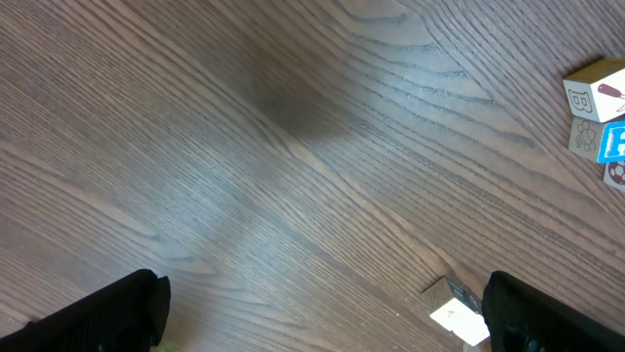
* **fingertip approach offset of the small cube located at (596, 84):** 5.6 inches
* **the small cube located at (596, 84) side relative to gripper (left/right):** right
